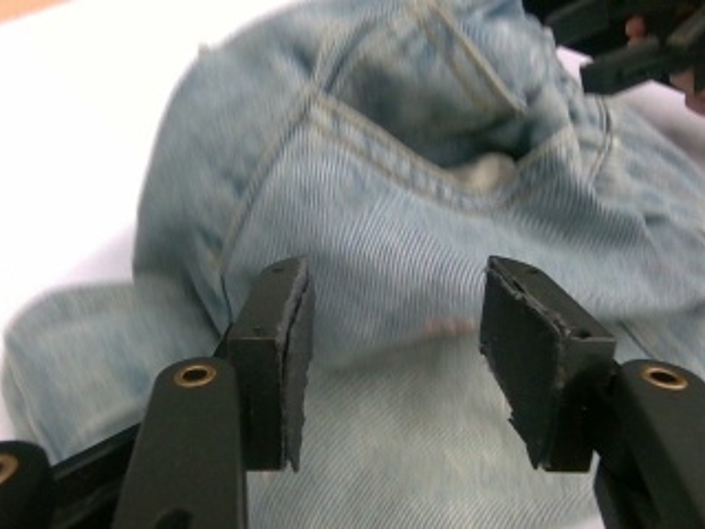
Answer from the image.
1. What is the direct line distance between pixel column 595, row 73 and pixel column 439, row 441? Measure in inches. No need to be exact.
9 in
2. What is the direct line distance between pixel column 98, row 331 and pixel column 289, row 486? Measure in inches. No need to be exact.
4 in
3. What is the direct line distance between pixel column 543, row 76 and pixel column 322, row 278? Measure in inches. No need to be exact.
5 in
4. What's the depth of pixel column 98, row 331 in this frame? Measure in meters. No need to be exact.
0.18 m
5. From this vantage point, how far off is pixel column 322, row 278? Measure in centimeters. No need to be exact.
14 cm
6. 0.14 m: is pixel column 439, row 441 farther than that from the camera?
yes
